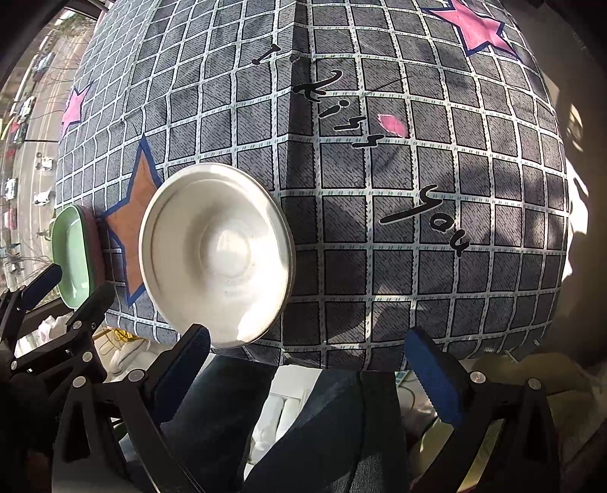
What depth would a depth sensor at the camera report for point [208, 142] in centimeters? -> 17.9 cm
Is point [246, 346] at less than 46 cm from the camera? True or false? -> True
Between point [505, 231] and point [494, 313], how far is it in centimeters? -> 7.9 cm
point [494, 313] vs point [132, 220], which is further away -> Point [132, 220]
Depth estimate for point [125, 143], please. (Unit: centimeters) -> 19.0 cm
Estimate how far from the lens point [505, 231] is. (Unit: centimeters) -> 15.5 cm
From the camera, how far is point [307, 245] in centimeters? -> 18.7 cm
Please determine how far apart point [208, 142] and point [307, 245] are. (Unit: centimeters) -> 12.9 cm
